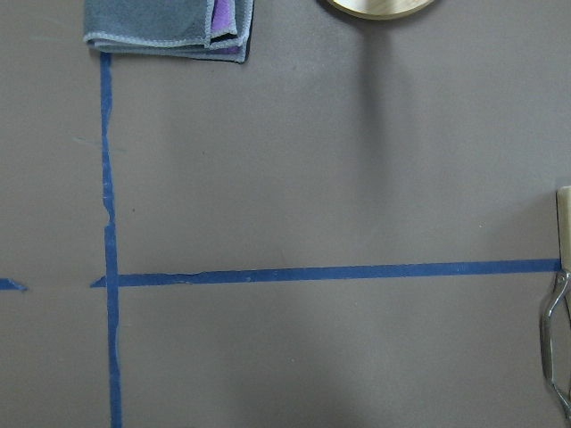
Prompt: distance from camera to the spot at pixel (464, 111)? Report lengths in mm. Return JSON.
Response: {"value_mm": 324}

Prompt: distance from camera to the spot at pixel (299, 303)? Report lengths in mm. Return JSON.
Response: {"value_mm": 331}

Prompt: distance from camera to the spot at pixel (319, 331)? Report lengths in mm. Return JSON.
Response: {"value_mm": 330}

Prompt: distance from camera to the spot at pixel (307, 174)? Report lengths in mm. Return JSON.
Response: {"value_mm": 332}

Prompt: distance from camera to the spot at pixel (345, 389)? Report lengths in mm. Return JSON.
Response: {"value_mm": 328}

